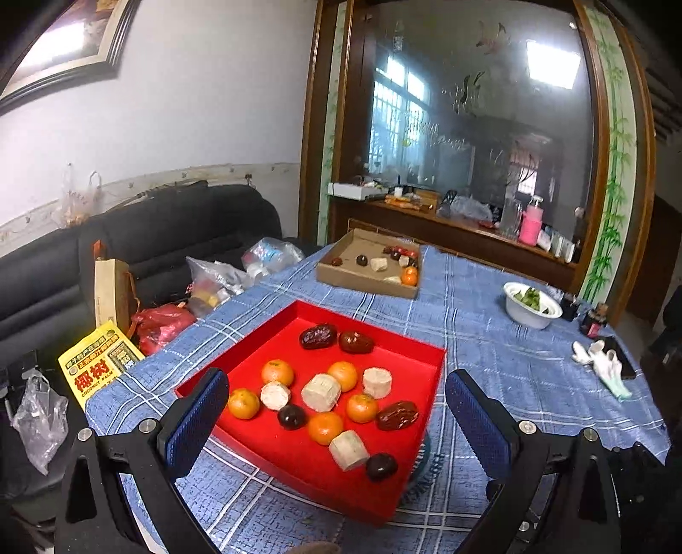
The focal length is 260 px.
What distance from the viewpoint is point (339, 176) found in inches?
48.56

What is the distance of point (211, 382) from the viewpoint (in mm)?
89

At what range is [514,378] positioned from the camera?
305 millimetres

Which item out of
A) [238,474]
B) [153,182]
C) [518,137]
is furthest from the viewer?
[153,182]

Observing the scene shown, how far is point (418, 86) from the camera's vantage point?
0.918m

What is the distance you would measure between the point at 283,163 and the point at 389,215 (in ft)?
2.857

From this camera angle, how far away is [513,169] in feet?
2.640

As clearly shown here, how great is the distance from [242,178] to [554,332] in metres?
1.537

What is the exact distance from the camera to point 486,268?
675mm

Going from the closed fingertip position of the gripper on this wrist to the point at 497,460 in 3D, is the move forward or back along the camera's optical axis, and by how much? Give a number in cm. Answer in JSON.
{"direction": "back", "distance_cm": 7.3}

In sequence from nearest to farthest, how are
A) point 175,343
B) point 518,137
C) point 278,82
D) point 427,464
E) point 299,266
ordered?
1. point 427,464
2. point 175,343
3. point 299,266
4. point 518,137
5. point 278,82

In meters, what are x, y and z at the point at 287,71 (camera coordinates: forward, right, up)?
(1.189, -0.315, 1.406)

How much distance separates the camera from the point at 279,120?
1.350 meters

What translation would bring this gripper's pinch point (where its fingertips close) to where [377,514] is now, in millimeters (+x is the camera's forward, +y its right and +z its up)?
(2, 28, -118)

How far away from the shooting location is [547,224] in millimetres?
787

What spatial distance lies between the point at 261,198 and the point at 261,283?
3.059ft

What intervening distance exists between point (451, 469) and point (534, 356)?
0.282 metres

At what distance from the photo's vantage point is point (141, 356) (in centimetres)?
50.1

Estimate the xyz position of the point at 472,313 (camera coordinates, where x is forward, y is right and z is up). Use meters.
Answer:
(0.458, 0.262, -0.039)

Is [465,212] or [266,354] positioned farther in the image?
[465,212]

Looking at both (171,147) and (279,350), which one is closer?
(279,350)

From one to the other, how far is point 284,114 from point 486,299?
5.135ft

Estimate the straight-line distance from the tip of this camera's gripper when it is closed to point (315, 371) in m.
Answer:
0.187

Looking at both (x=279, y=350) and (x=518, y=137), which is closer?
(x=279, y=350)

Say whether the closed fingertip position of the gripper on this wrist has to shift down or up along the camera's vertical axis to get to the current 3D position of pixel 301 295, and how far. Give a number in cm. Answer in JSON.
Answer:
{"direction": "up", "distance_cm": 3.1}

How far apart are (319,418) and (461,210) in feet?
3.605

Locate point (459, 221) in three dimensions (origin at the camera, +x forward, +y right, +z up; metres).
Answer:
(0.933, 0.488, 0.287)
